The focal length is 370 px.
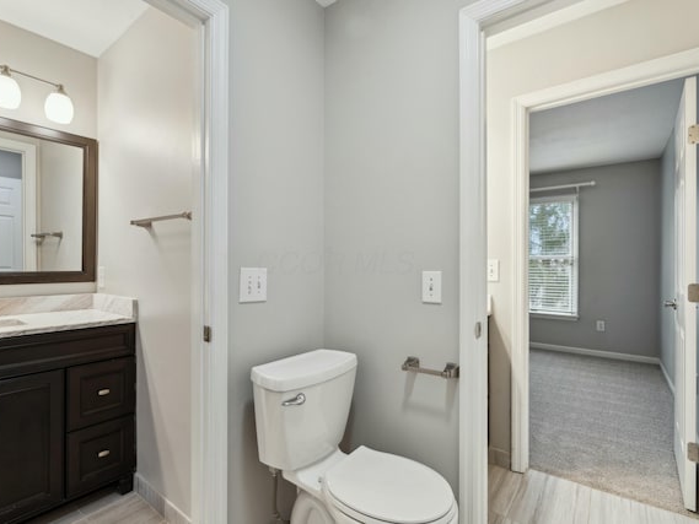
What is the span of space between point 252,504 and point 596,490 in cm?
179

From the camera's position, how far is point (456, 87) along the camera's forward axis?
1360 millimetres

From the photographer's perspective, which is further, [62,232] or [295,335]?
[62,232]

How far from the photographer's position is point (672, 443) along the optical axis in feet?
8.29

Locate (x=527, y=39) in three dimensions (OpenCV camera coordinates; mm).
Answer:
(1034, -1295, 2199)

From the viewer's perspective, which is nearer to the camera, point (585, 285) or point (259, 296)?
point (259, 296)

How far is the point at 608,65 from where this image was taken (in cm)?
195

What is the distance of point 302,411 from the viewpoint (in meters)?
1.28

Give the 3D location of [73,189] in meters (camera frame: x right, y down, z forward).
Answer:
(-1.71, -0.45, 2.23)

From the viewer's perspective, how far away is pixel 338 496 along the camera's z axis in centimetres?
113

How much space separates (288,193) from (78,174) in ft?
5.26

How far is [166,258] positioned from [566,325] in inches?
201

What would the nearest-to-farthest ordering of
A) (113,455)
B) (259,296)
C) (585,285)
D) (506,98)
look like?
(259,296) → (113,455) → (506,98) → (585,285)

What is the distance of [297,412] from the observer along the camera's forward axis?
1268mm

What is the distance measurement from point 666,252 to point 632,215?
0.81 m

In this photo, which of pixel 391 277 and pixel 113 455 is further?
pixel 113 455

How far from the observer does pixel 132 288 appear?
1995 mm

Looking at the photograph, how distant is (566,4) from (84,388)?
2554 millimetres

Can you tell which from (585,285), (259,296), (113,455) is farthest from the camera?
(585,285)

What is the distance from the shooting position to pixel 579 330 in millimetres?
4970

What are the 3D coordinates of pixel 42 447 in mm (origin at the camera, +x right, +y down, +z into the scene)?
(-1398, 844, 1629)

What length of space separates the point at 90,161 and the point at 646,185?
18.5ft

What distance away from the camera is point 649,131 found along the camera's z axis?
3579 mm
